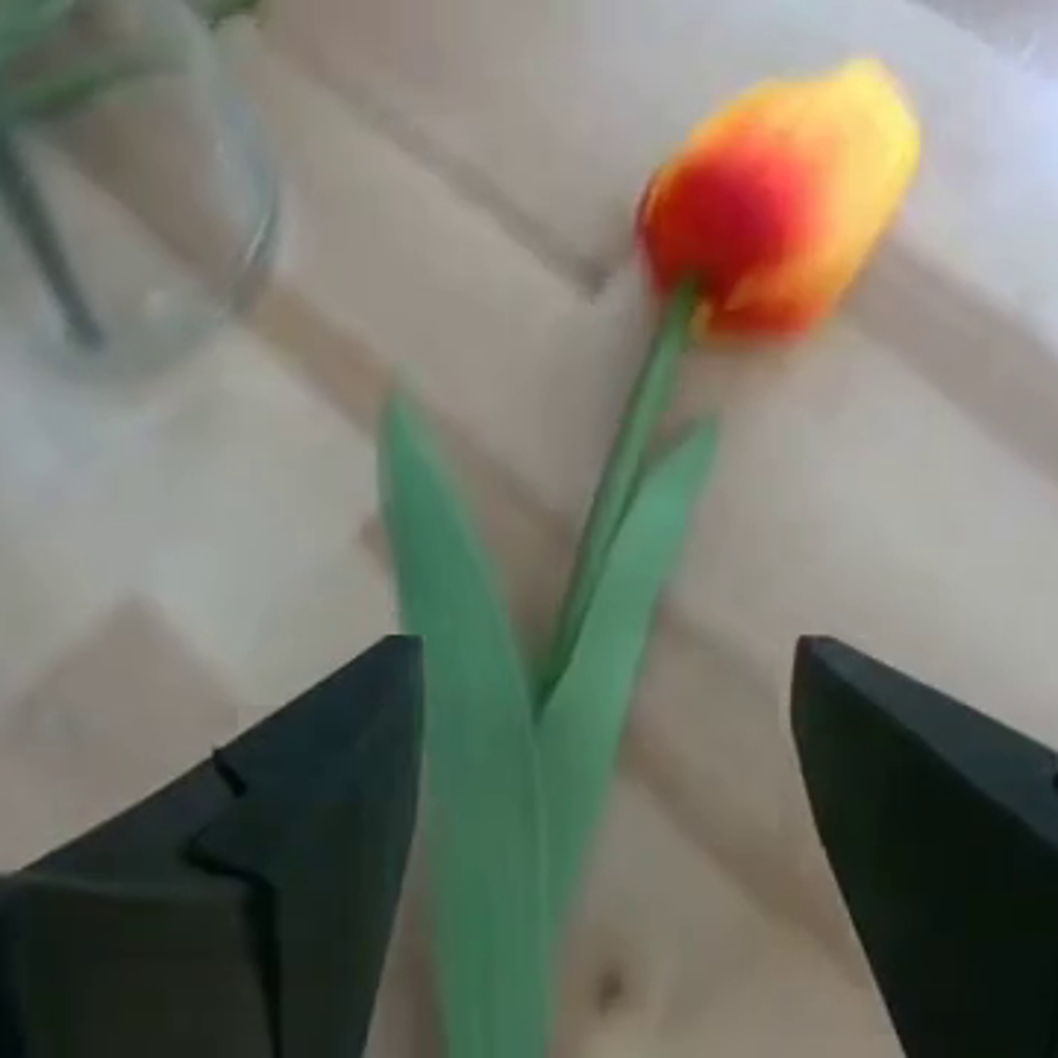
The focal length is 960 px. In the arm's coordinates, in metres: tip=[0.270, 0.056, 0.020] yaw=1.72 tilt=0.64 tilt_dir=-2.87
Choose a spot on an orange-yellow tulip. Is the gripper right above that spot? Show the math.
Orange-yellow tulip: at (780, 189)
Where the gripper would land: (629, 710)
Offset right in the image: about 0.023 m
Offset up in the image: about 0.072 m
Image right, in the arm's axes = (cos(yaw), sin(yaw)) = (cos(1.72), sin(1.72)) = (-0.149, 0.989)
Image up, in the arm's axes = (-sin(yaw), cos(yaw)) = (-0.989, -0.149)
Move = offset right * image right + offset up * image up = 0.023 * (-0.149, 0.989) + 0.072 * (-0.989, -0.149) = (-0.075, 0.012) m
Goal = tip + move = (0.270, 0.056) + (-0.075, 0.012) = (0.195, 0.068) m
Length of the move = sqrt((-0.075)^2 + 0.012^2) = 0.076 m
Lined up (within 0.02 m)? 0.076 >= 0.02, so no
